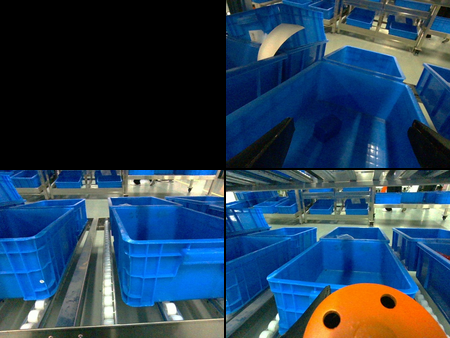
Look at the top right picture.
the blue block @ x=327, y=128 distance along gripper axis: 194 mm
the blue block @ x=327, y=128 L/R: left
